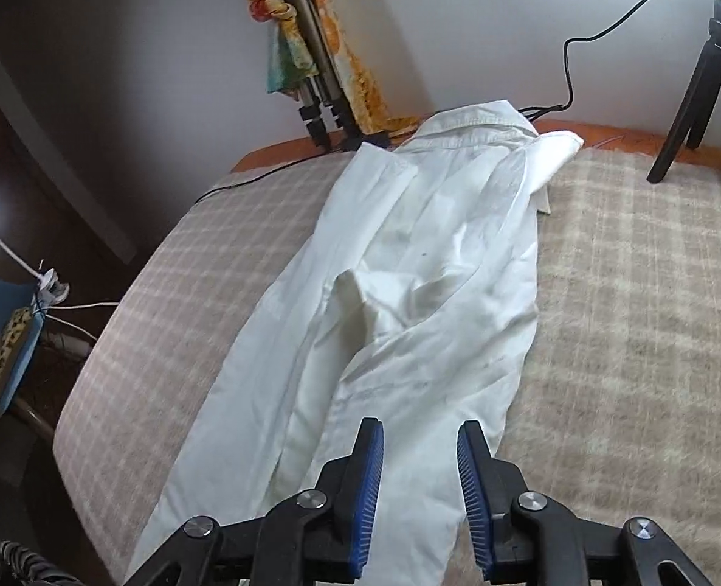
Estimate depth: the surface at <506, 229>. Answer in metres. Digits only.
0.244
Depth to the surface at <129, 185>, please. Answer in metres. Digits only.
1.030
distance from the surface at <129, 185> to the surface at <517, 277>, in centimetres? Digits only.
124.1
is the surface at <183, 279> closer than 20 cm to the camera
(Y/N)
N
